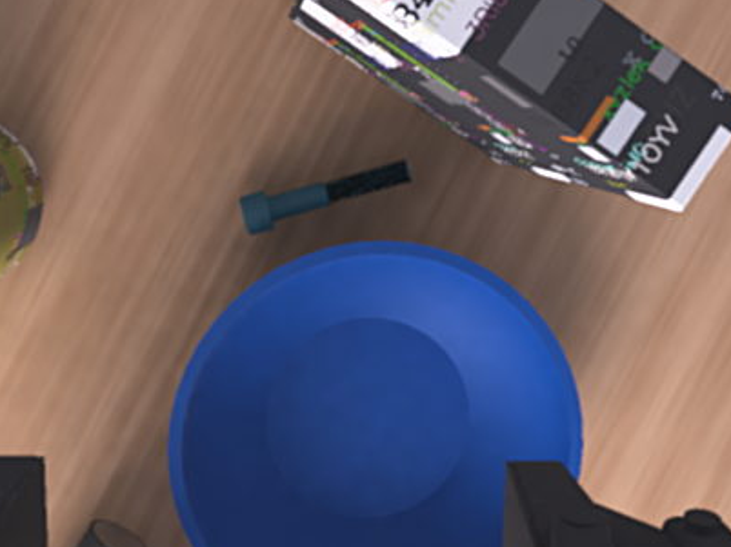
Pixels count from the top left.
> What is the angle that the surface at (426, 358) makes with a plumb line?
90°.
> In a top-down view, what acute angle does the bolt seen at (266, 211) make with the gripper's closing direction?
16°.
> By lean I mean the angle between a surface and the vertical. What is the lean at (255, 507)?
49°.
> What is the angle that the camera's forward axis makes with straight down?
11°.
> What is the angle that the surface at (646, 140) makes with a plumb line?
90°.
